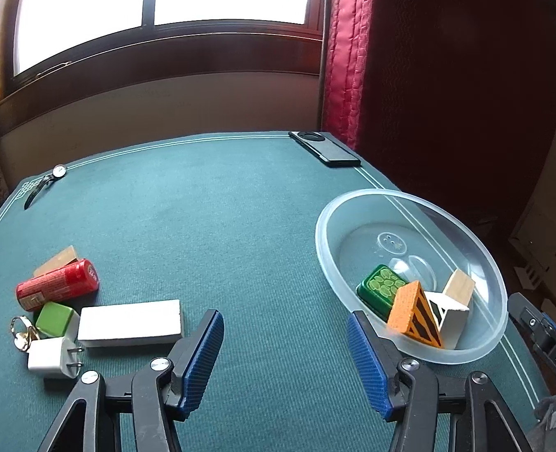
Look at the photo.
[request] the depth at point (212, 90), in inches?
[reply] 22.6 inches
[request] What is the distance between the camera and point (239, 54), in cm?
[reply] 53.9 centimetres
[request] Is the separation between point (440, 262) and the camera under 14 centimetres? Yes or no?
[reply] no
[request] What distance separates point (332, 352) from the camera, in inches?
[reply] 6.7 inches
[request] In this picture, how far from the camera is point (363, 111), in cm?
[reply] 45.7 centimetres
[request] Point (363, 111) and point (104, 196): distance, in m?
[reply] 0.483 metres
